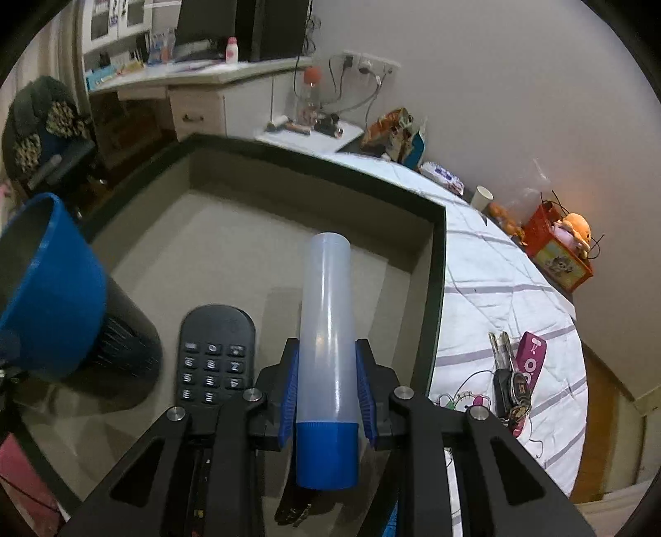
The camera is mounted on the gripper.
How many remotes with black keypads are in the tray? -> There is one remote in the tray.
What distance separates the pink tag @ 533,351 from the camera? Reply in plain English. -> Roughly 6.2 in from the viewpoint.
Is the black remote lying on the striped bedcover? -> No, the black remote is in the tray.
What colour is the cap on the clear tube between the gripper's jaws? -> The cap is blue.
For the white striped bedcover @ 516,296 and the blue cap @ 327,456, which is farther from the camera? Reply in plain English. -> Farther: the white striped bedcover
